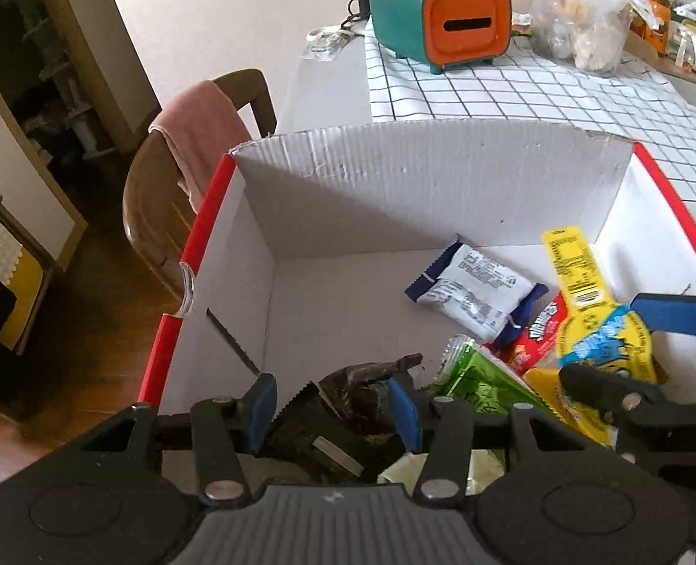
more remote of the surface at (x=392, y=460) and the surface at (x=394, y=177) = the surface at (x=394, y=177)
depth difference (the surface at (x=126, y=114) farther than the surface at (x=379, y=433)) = 182 cm
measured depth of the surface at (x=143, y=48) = 75 cm
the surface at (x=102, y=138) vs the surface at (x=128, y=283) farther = the surface at (x=102, y=138)
